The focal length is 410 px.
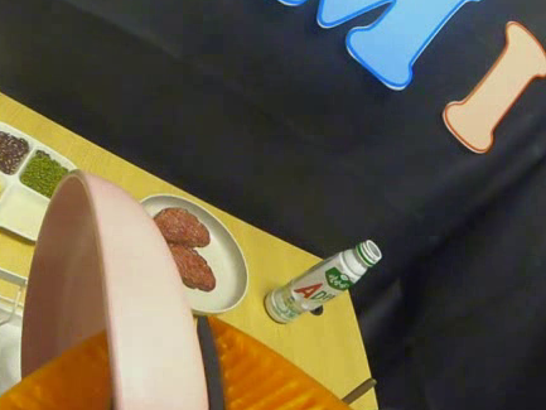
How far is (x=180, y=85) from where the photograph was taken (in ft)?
2.00

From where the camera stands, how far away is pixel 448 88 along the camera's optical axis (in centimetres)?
70.5

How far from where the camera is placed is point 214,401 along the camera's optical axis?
0.292ft

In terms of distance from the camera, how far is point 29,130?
0.53 meters

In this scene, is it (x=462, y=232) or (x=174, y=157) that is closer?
(x=174, y=157)

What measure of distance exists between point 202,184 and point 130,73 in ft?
0.89

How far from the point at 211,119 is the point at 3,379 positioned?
533 mm

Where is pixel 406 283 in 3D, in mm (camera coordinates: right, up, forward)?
(367, -243, 1062)

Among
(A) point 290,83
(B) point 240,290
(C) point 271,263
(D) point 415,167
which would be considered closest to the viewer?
(B) point 240,290

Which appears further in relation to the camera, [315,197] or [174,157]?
[315,197]

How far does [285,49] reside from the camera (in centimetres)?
60.2

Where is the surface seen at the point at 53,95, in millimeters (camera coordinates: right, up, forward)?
(-343, 198, 566)

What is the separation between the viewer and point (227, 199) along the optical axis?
78.6cm

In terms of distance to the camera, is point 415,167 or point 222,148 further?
point 415,167

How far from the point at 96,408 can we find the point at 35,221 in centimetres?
41.0

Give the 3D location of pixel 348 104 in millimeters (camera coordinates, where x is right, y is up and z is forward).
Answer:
(137, 194, 691)

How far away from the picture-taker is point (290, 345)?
1.967 feet

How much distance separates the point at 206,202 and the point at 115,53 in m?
0.36

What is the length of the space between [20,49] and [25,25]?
0.151 ft

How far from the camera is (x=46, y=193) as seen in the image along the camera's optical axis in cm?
45.2

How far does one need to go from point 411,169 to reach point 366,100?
0.709ft

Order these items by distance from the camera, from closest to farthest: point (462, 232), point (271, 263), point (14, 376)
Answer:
point (14, 376)
point (271, 263)
point (462, 232)

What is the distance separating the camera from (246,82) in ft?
2.06
